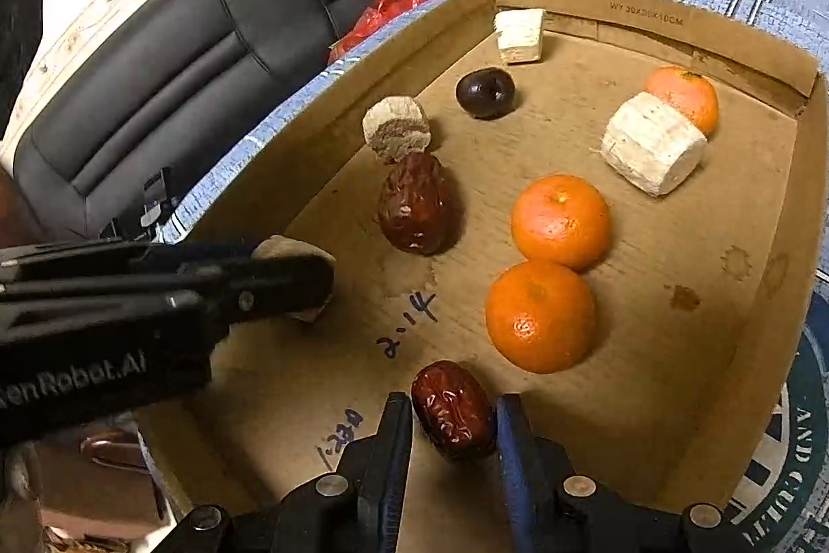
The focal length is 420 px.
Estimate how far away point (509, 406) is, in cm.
11.1
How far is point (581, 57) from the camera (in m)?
0.200
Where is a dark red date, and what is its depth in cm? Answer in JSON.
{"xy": [453, 408], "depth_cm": 11.7}
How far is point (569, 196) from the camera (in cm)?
12.9
